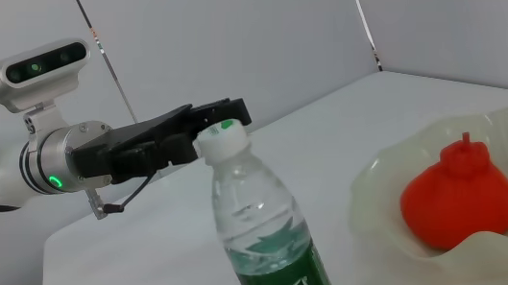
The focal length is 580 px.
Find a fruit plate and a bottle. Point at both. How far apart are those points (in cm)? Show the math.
Fruit plate: at (481, 257), depth ≈ 39.0 cm
Bottle: at (263, 233), depth ≈ 38.2 cm
Gap across the image ≈ 14.6 cm
Depth gap = 39.0 − 38.2 = 0.8 cm
Total distance = √(gap across the image² + depth gap²) = √(14.6² + 0.8²) = 14.6 cm
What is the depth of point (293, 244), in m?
0.386
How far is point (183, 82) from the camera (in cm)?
92.8
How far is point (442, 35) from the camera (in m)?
0.798
